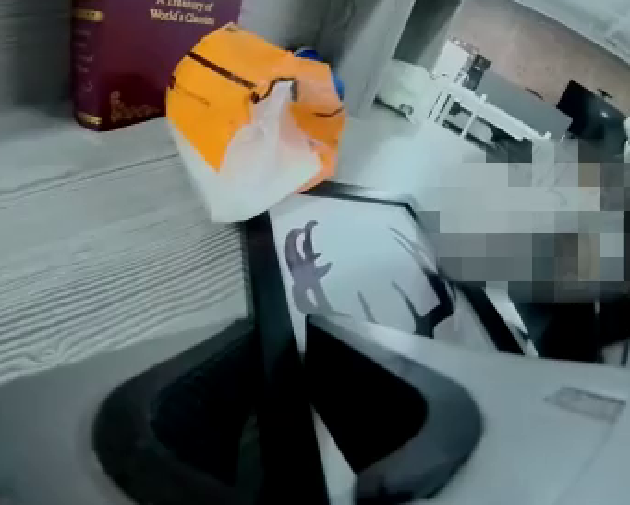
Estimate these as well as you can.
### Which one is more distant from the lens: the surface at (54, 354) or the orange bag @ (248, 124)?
orange bag @ (248, 124)

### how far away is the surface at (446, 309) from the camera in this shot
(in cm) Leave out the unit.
16.9

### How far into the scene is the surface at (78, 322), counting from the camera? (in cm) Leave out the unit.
8.0

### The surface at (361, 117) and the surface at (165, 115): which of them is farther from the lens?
surface at (361, 117)

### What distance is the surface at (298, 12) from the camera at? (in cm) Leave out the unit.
29.9

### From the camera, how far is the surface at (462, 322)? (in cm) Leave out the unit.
16.8

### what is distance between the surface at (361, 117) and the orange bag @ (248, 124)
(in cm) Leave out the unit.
32.2

